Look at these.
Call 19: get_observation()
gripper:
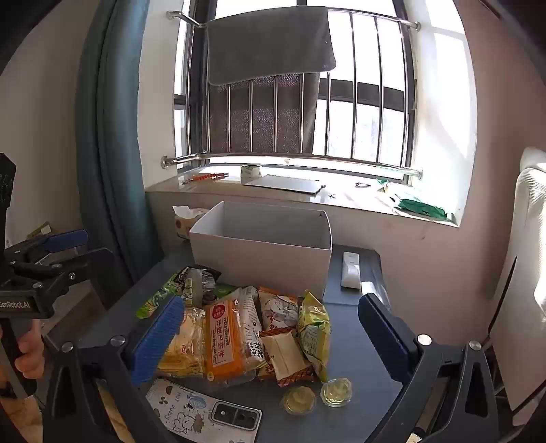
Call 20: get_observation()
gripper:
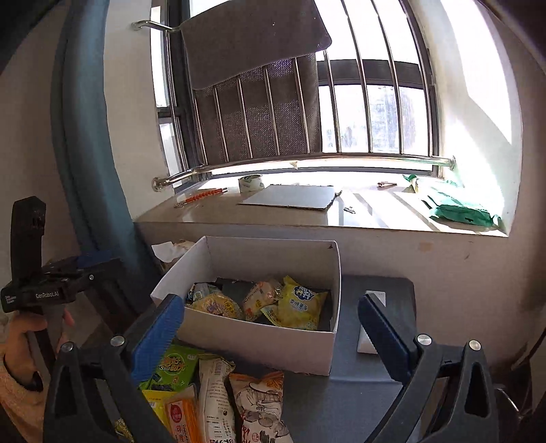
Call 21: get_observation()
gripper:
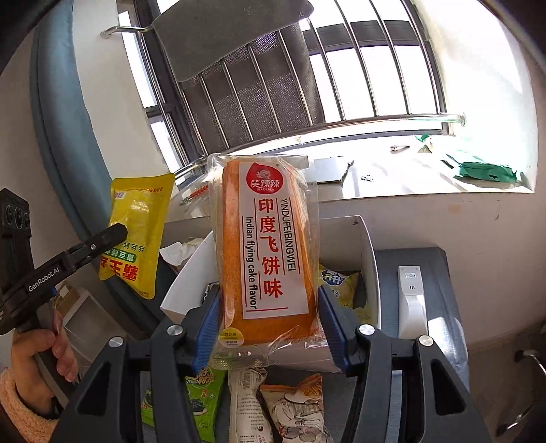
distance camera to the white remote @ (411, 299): 251 mm.
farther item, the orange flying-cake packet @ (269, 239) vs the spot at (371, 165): The spot at (371, 165).
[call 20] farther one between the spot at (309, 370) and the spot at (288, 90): The spot at (288, 90).
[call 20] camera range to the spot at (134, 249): 644 mm.
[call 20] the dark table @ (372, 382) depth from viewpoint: 223 mm.
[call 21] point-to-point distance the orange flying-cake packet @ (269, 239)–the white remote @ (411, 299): 264 mm.
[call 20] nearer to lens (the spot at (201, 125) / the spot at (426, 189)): The spot at (426, 189).
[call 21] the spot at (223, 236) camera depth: 124 mm.
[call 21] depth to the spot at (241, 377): 217 mm.
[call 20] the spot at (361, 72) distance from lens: 536 mm.
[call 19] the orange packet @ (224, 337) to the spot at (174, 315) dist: 195 mm.
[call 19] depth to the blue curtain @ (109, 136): 508 mm.
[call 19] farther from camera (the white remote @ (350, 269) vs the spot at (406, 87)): The spot at (406, 87).
